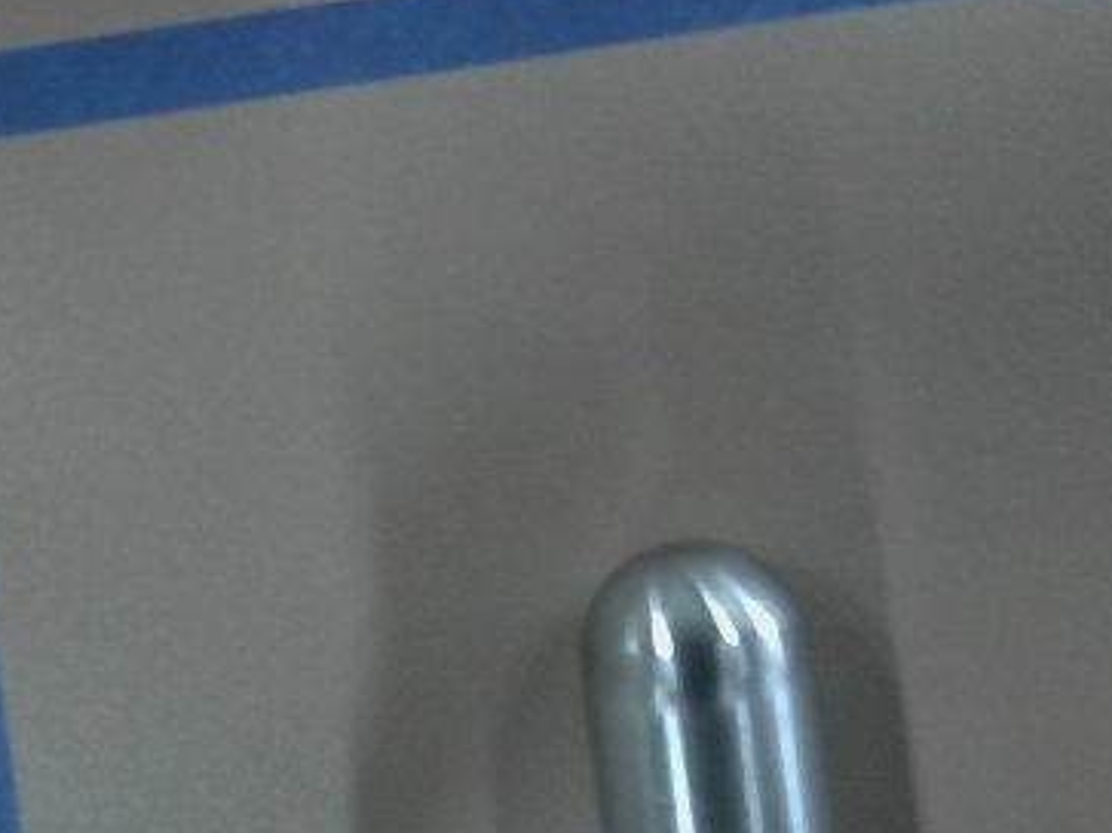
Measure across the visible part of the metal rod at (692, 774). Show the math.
Real span ≈ 2.3 cm
Edges: (601, 786), (817, 759)
Apparent span = √((817 - 601)² + (786 - 759)²) = 218 px
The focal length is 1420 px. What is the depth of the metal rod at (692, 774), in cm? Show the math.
Depth = focal length × real span / apparent span = 1420 × 2.3 / 218 = 15.0 cm
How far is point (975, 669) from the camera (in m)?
0.16
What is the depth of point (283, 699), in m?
0.16
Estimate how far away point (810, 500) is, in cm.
16.4
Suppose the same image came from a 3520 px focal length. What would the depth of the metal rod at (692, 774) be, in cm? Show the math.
Depth = focal length × real span / apparent span = 3520 × 2.3 / 218 = 37.1 cm
